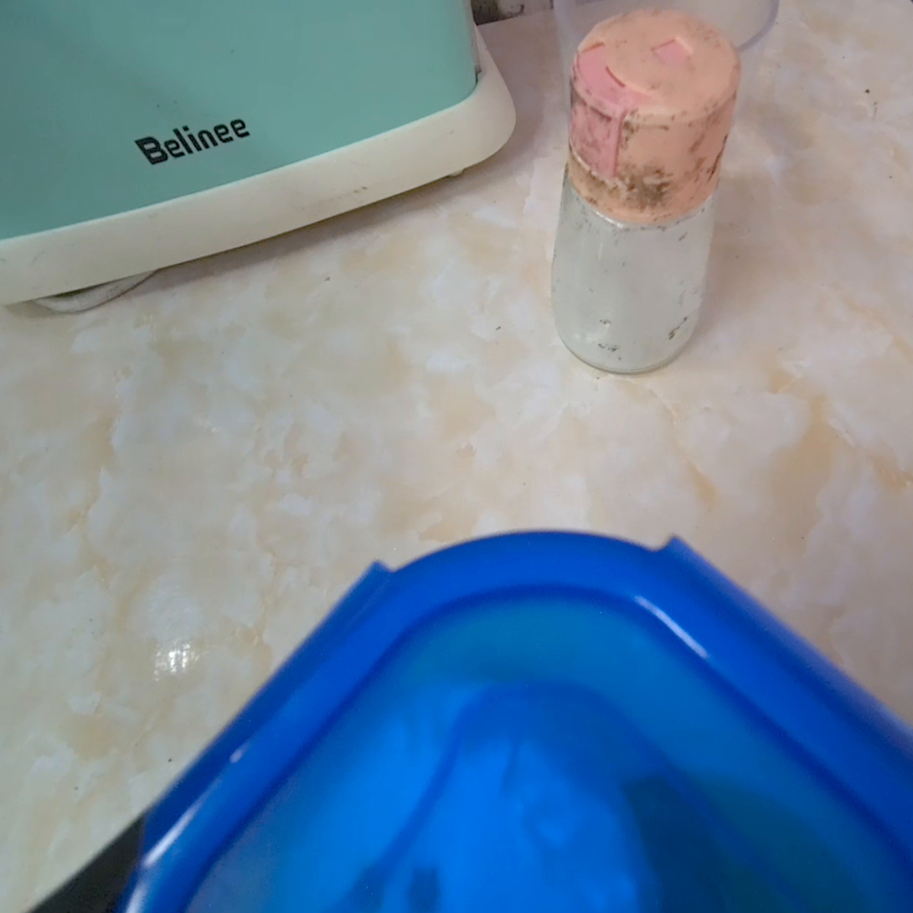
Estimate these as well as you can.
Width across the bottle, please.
approx. 0.048 m
